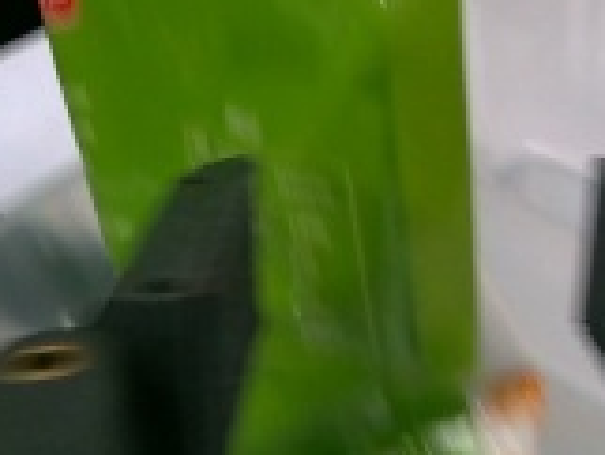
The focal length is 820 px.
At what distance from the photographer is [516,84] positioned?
28.9cm

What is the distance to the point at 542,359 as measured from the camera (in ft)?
0.771

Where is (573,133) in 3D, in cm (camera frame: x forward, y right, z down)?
(29.6, 10.0, -3.5)

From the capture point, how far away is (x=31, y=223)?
198 mm

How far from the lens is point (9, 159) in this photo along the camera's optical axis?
14.84 inches

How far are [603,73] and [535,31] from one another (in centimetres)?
2.7

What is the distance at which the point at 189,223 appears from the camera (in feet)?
0.285

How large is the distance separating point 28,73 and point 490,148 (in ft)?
0.850

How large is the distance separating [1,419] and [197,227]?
2.9 centimetres

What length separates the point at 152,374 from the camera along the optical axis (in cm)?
7.5

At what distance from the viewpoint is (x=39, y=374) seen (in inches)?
2.71

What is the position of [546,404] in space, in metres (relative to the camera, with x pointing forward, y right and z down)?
(0.225, 0.068, 0.049)

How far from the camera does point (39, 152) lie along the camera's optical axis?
1.239 ft

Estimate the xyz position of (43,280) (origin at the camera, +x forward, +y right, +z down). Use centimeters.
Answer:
(20.5, -6.3, 1.3)

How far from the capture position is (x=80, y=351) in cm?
7.1
